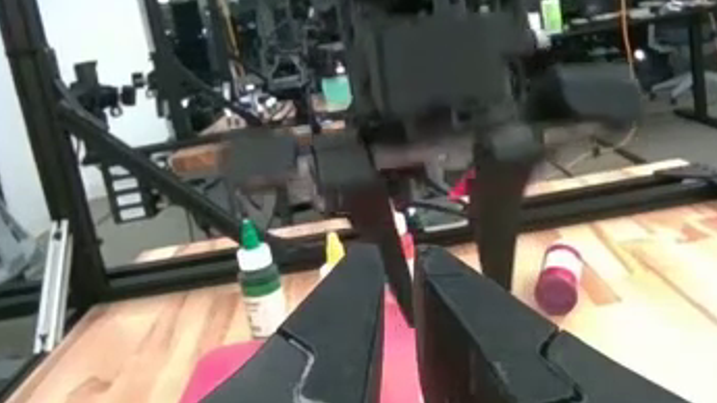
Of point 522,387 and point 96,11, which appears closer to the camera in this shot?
point 522,387

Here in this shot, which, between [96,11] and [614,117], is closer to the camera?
[614,117]

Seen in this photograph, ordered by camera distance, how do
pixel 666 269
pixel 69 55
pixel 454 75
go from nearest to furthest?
pixel 454 75, pixel 666 269, pixel 69 55

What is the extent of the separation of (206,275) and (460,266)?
2.381ft

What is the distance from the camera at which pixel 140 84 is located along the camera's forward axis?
7.811ft

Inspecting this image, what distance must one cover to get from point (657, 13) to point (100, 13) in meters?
3.478

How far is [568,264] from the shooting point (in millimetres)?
588

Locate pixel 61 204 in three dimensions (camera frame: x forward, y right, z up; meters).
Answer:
(0.755, -0.336, -0.003)

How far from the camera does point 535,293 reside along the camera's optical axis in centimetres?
58.3

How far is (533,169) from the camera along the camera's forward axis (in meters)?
0.295

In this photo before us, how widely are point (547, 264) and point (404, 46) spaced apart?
37.8 cm

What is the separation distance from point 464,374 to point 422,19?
194 mm

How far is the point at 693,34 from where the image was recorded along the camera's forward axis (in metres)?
4.605

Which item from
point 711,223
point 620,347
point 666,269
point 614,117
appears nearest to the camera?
point 614,117

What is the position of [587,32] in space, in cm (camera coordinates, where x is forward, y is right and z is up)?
(459.9, 156.2, 116.1)

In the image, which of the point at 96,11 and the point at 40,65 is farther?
the point at 96,11

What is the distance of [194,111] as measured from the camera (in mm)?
2234

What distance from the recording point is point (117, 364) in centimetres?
62.8

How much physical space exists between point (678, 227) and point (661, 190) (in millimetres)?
97

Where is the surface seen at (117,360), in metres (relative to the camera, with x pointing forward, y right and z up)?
(0.633, -0.226, -0.148)

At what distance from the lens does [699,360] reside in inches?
18.47

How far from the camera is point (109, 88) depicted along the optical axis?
2.088m

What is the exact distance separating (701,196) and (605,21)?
13.862ft
